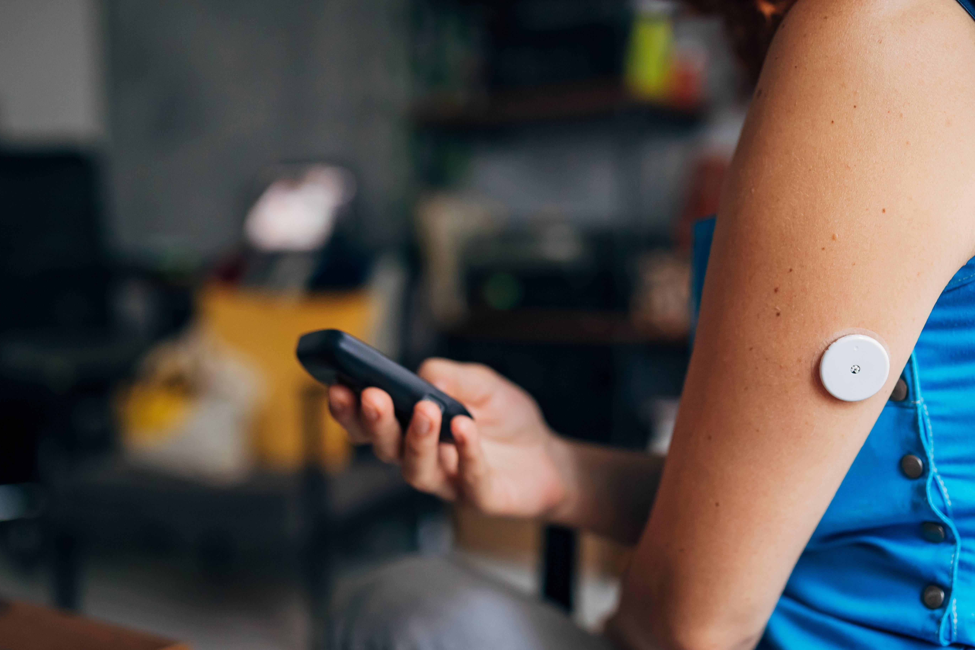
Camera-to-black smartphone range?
It's about 73.3 cm away.
